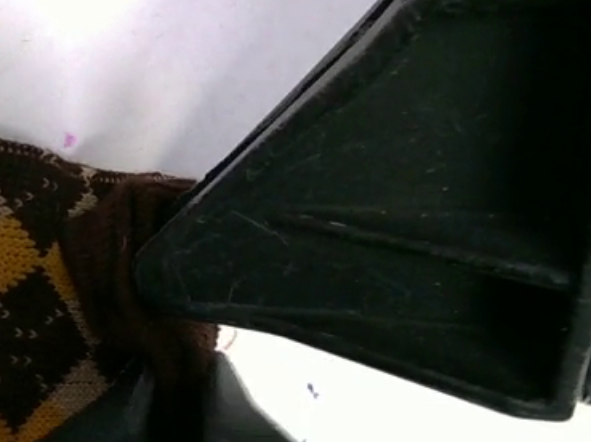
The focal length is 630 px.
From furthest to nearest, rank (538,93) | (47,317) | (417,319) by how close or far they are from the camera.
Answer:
(47,317) > (417,319) > (538,93)

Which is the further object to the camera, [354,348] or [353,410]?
[353,410]

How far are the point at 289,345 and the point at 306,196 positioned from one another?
9.3cm

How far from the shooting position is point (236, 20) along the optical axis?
17.4 cm

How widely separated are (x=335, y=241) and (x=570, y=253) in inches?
1.29

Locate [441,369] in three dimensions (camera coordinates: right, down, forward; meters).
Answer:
(0.023, 0.024, 0.101)

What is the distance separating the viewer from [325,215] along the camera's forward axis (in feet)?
0.326

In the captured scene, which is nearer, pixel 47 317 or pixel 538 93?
pixel 538 93

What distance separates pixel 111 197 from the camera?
132mm

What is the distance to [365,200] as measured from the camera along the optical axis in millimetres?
96

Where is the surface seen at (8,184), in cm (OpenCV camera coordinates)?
(-5.8, -0.8, 12.2)

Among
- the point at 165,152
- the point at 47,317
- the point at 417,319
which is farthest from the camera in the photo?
the point at 165,152

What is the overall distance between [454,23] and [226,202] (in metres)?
0.043

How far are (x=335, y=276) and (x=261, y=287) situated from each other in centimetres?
1.4

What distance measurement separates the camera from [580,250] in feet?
0.272

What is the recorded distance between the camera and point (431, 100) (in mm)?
87

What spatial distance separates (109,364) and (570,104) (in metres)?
0.100

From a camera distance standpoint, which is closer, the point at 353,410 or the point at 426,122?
the point at 426,122

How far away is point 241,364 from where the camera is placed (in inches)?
6.70

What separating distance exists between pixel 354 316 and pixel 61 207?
66mm

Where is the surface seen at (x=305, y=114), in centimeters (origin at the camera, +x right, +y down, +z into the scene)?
(0.1, -1.5, 9.2)

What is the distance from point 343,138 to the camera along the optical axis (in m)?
0.093

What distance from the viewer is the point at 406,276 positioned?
0.329ft
